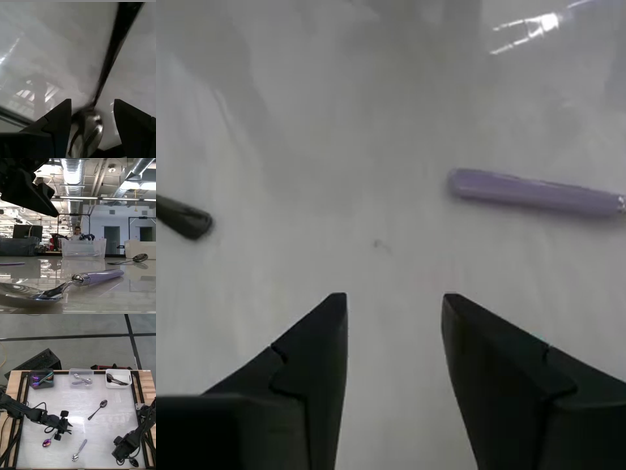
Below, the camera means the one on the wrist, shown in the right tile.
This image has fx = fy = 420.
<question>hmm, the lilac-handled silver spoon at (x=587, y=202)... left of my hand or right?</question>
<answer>Confirmed: right.</answer>
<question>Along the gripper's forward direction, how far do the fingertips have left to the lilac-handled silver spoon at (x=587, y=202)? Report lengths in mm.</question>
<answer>Approximately 117 mm.</answer>
